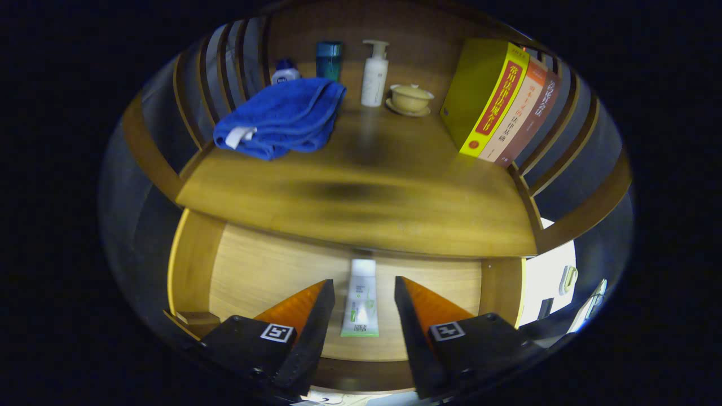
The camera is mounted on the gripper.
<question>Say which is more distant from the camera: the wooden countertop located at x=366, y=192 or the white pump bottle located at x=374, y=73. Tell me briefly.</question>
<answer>Farther: the white pump bottle</answer>
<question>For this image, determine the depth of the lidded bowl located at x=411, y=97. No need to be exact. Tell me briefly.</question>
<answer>Depth: 296 mm.</answer>
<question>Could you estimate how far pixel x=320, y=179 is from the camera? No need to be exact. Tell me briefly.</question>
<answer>I'd estimate 237 mm.</answer>
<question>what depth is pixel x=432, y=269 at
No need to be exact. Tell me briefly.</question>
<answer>It's 285 mm away.</answer>
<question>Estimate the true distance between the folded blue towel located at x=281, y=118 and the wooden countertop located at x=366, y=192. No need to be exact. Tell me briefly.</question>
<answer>About 180 mm.</answer>
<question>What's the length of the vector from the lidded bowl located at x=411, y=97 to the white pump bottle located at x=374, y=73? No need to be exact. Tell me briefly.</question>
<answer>The distance is about 99 mm.</answer>
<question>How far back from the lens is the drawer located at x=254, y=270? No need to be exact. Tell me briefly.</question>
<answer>Somewhere near 262 mm.</answer>
